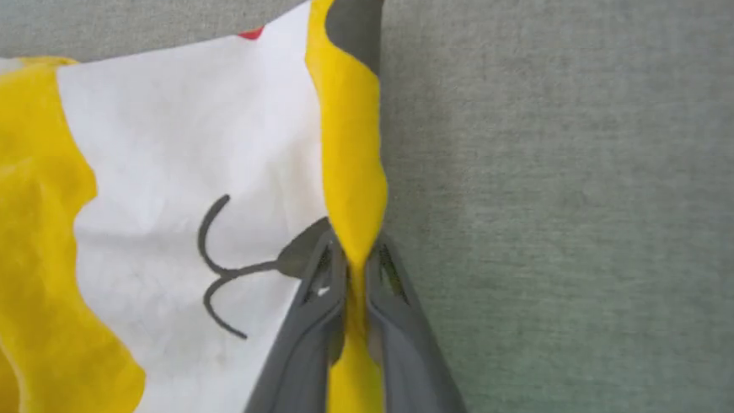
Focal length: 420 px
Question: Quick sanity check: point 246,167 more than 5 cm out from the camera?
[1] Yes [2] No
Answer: 1

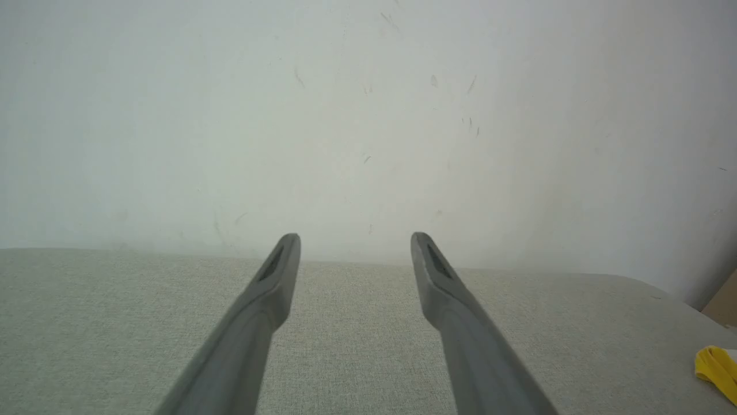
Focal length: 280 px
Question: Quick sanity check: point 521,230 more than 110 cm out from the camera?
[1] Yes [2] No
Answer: 2

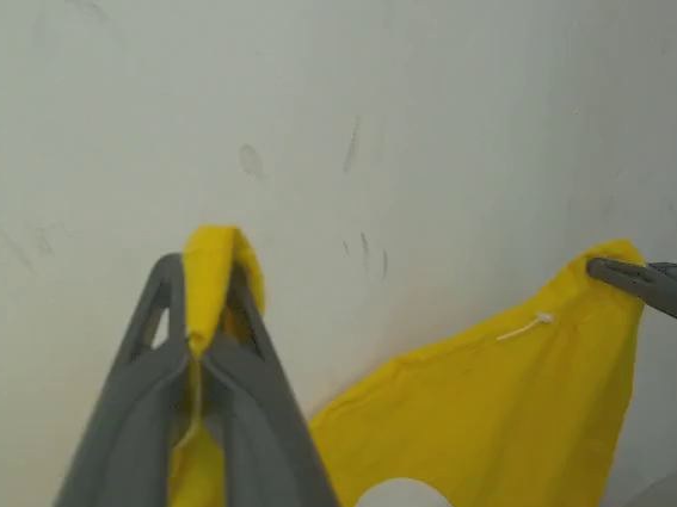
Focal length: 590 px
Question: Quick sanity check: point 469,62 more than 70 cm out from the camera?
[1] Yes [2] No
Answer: 2

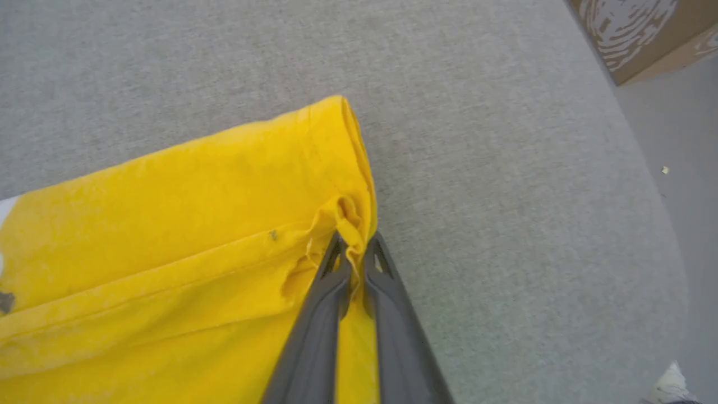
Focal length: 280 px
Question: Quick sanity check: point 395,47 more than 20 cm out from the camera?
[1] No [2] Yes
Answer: 1

